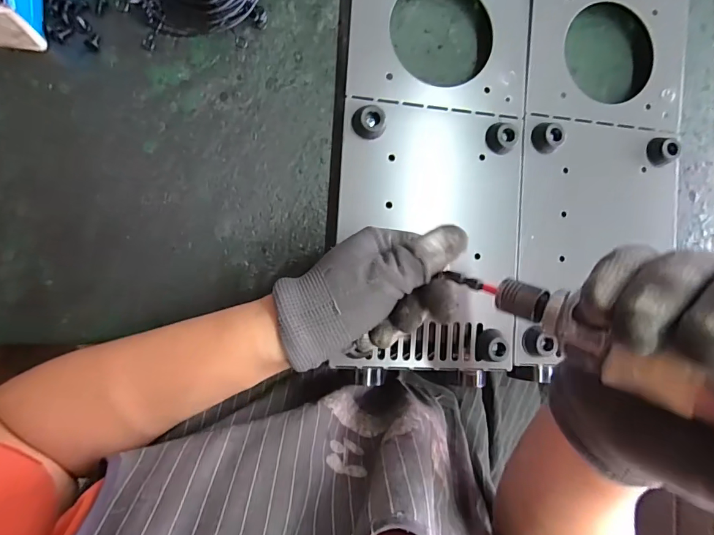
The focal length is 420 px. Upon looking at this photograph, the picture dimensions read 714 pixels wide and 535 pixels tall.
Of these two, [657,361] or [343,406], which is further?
[343,406]

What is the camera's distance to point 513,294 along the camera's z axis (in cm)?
21.0

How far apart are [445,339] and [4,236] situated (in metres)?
0.328

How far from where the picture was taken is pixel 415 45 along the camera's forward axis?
0.337 meters

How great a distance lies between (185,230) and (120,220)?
1.78 inches

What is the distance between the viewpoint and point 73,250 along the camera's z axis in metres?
0.289

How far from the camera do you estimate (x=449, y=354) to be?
1.105 ft

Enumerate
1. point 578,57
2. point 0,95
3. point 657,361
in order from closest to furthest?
point 657,361, point 0,95, point 578,57

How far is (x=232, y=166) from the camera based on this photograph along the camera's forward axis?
12.21 inches

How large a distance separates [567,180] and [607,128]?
0.198ft

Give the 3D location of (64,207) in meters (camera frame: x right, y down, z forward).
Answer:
(-0.211, -0.044, 0.289)

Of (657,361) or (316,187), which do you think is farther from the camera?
(316,187)

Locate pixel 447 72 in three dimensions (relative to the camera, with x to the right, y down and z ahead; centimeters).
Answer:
(7.6, -16.5, 34.3)

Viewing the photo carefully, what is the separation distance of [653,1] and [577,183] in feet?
0.576

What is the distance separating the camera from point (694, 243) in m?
0.395

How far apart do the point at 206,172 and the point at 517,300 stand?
232 mm

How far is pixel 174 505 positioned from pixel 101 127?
0.251 m

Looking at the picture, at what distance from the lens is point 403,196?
1.063 ft

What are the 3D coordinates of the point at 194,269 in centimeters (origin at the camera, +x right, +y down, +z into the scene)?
(-12.1, 0.0, 30.5)

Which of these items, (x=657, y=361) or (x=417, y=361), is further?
(x=417, y=361)

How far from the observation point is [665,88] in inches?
14.32

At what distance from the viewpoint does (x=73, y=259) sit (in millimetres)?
289

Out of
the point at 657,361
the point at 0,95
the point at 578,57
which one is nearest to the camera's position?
the point at 657,361
